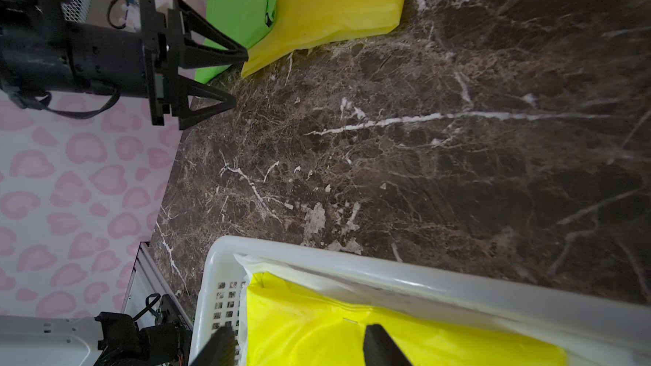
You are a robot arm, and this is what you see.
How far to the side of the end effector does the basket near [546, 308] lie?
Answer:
Estimate: 4.2 in to the right.
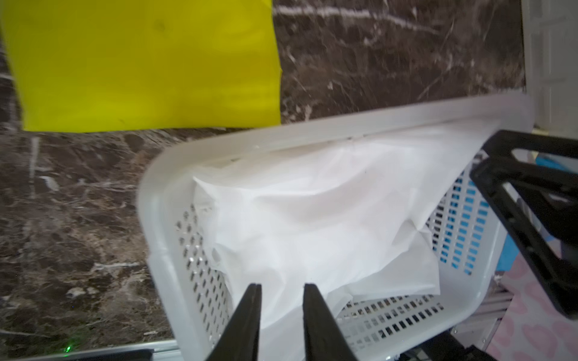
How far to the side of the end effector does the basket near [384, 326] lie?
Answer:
Estimate: 5.3 in to the right.
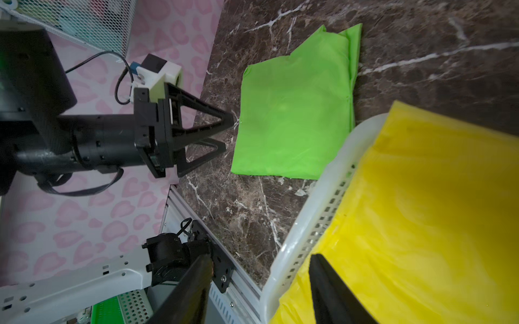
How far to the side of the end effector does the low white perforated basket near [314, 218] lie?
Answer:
Estimate: 2.4 in to the right.
